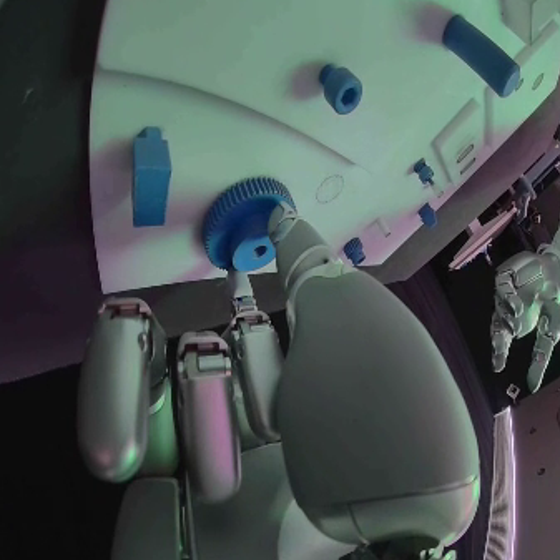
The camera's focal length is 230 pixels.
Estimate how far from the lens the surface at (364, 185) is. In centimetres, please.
16.7 cm.
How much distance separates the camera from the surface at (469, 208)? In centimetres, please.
38.3 cm.
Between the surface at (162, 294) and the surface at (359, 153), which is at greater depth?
The surface at (162, 294).
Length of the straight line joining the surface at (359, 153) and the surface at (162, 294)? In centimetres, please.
15.6 cm.
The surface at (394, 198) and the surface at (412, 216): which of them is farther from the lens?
The surface at (412, 216).
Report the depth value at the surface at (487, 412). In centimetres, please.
140.4 cm.
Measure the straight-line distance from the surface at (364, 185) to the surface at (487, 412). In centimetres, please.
253.6 cm.
